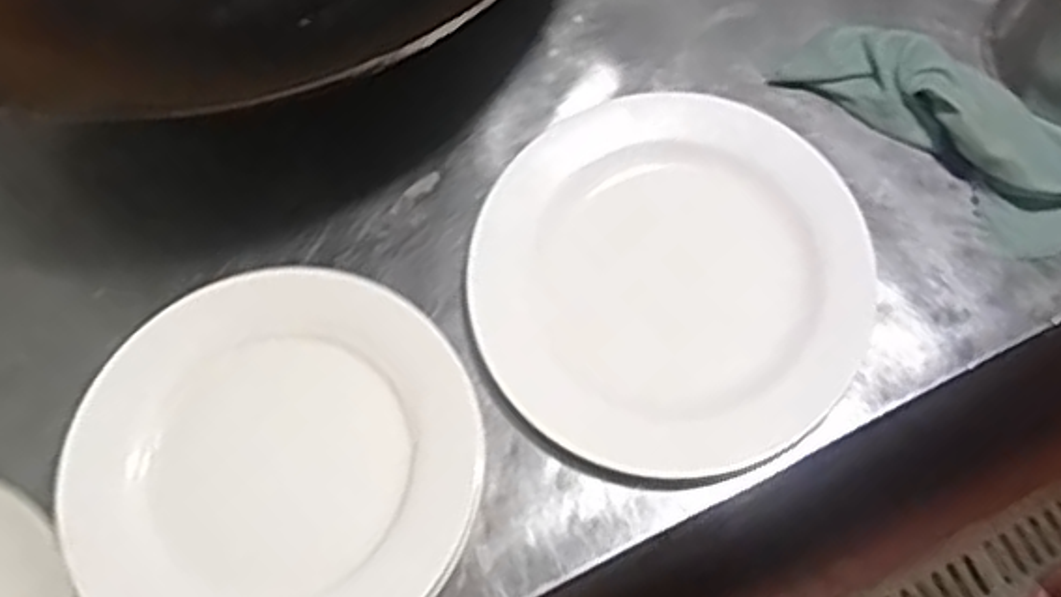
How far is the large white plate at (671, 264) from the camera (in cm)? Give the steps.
Endpoints: (464, 285), (877, 285)
True size ≈ 28.7 cm
Apparent size = 877 - 464 = 413 px
Focal length ≈ 1050 px
Depth = focal length · true size / apparent size = 1050 · 28.7 / 413 = 73.0 cm
